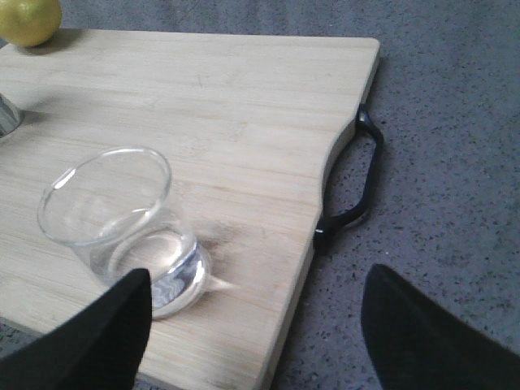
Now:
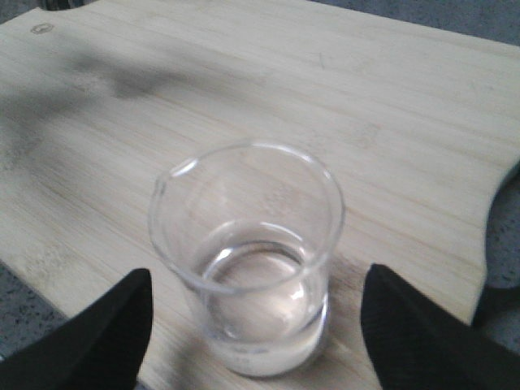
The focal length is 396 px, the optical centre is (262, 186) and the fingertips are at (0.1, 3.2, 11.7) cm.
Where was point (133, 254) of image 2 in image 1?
[57, 263]
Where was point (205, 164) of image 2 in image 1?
[81, 176]
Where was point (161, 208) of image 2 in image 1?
[49, 212]
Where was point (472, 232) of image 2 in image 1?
[312, 182]
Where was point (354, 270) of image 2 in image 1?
[229, 229]
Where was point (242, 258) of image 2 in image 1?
[139, 240]
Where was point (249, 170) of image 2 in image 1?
[115, 174]
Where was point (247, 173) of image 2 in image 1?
[118, 176]
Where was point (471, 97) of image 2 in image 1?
[314, 84]
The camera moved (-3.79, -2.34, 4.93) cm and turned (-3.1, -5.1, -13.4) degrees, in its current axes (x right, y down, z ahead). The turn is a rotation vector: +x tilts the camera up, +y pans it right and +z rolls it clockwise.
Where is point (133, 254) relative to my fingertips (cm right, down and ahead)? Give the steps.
Same point in image 1: (57, 263)
Lens distortion: small
With the camera's turn undone = (57, 263) rotated by (3.1, 5.1, 13.4) degrees = (92, 195)
Parallax in y = 195 − 254 = -59 px
Pixels from centre = 195 − 186 = 9 px
Depth = (focal length × move down − pixels from centre × move ahead) ÷ parallax = (396 × (-2.34) − 9 × 4.93) ÷ (-59) = (-926.64 − 44.37) ÷ (-59) = -971.01 ÷ (-59) = 16.5 cm
Right of the camera = (x − centre x) × depth ÷ focal length = (133 − 262) × 16.5 ÷ 396 = -5.4 cm
Down from the camera = (y − centre y) × depth ÷ focal length = (254 − 186) × 16.5 ÷ 396 = 2.8 cm
From the fingertips = (right, down, depth) − fingertips = (-5.4, 2.8, 16.5) − (0.1, 3.2, 11.7) = (-5.5, -0.4, 4.8) cm
Between the fingers? no
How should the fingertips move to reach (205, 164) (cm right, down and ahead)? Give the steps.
Same point in image 1: (81, 176)
Lens distortion: small
With the camera's turn undone = (81, 176) rotated by (3.1, 5.1, 13.4) degrees = (130, 119)
Parallax in x = 130 − 205 = -75 px
Pixels from centre = 130 − 262 = -132 px
Depth = (focal length × move right − pixels from centre × move ahead) ÷ parallax = (396 × (-3.79) − (-132) × 4.93) ÷ (-75) = (-1500.84 − (-650.76)) ÷ (-75) = -850.08 ÷ (-75) = 11.3 cm
Right of the camera = (x − centre x) × depth ÷ focal length = (205 − 262) × 11.3 ÷ 396 = -1.6 cm
Down from the camera = (y − centre y) × depth ÷ focal length = (164 − 186) × 11.3 ÷ 396 = -0.6 cm
From the fingertips = (right, down, depth) − fingertips = (-1.6, -0.6, 11.3) − (0.1, 3.2, 11.7) = (-1.7, -3.8, -0.4) cm
Between the fingers? no
